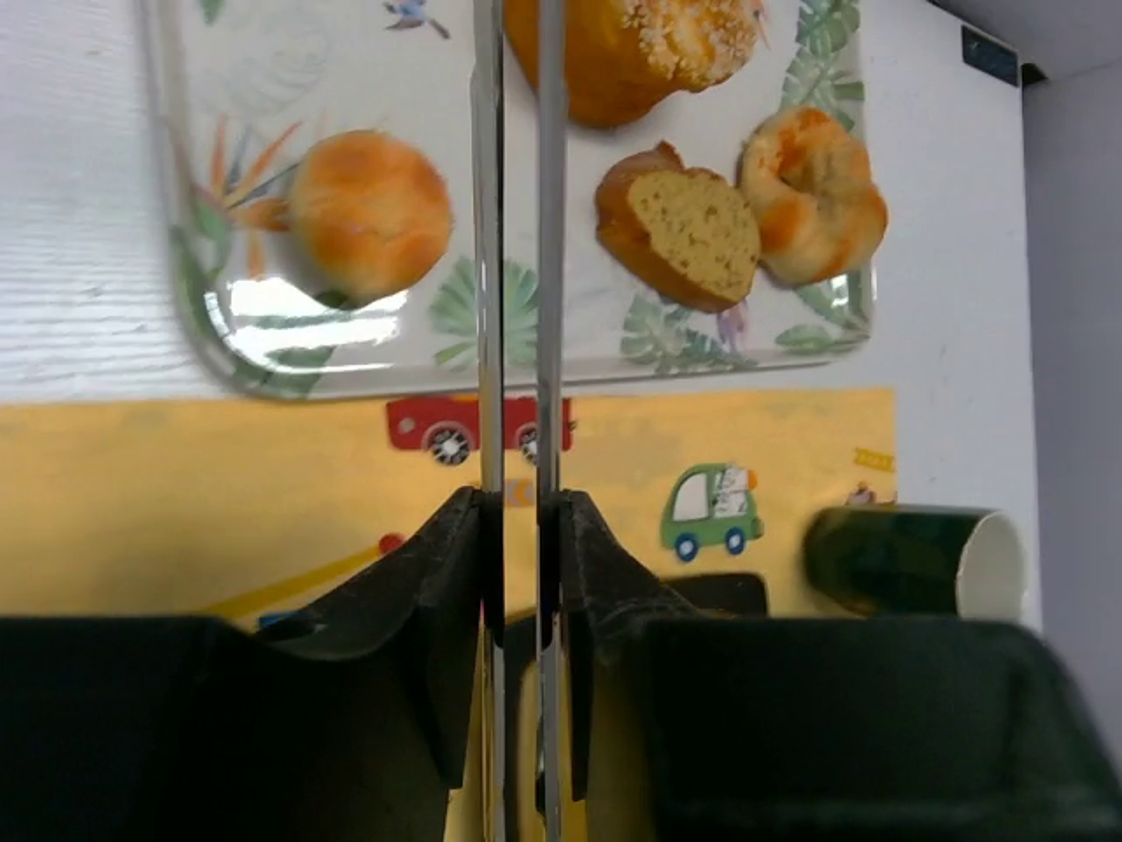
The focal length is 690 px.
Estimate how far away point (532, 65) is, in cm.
33.8
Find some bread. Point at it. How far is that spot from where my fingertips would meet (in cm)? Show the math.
Where the fingertips would meet: at (522, 505), depth ≈ 14.9 cm
Bread: at (675, 223), depth ≈ 37.1 cm
Forward = object depth - fingertip depth = 37.1 - 14.9 = 22.2 cm
Right of the fingertips ≈ 7.4 cm
Down from the fingertips ≈ -12.7 cm
Total distance = √(forward² + right² + down²) = √(22.2² + 7.4² + (-12.7)²) = 26.6 cm
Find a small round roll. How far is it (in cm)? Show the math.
Position in the image: (809, 185)
Opposite edges: (787, 110), (836, 275)
Span in pixels = √((836 - 787)² + (275 - 110)²) = 172 px
Real span ≈ 10.7 cm
Depth = focal length · real span / span in pixels = 690 · 10.7 / 172 = 42.9 cm
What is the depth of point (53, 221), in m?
0.245
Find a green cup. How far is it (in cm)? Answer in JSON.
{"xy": [882, 560], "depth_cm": 42.1}
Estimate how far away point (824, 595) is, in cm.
48.0
